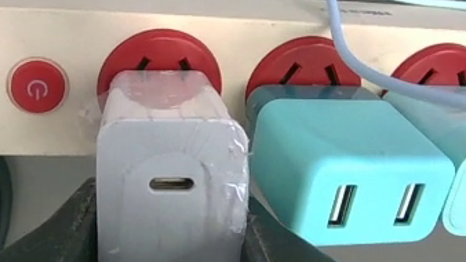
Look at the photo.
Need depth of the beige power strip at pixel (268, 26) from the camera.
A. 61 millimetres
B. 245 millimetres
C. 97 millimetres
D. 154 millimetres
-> D
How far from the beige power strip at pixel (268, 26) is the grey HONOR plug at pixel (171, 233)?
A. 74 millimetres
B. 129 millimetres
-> A
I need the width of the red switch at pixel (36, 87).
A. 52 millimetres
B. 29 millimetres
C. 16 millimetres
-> C
